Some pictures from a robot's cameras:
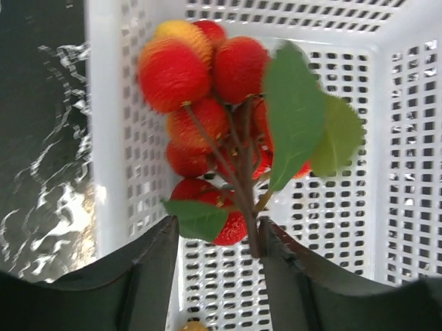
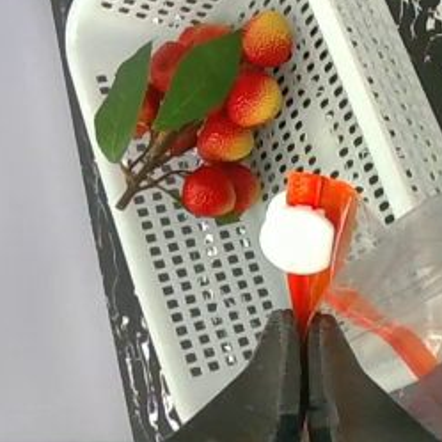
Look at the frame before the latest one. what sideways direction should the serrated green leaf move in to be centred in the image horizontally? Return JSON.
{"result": "left"}
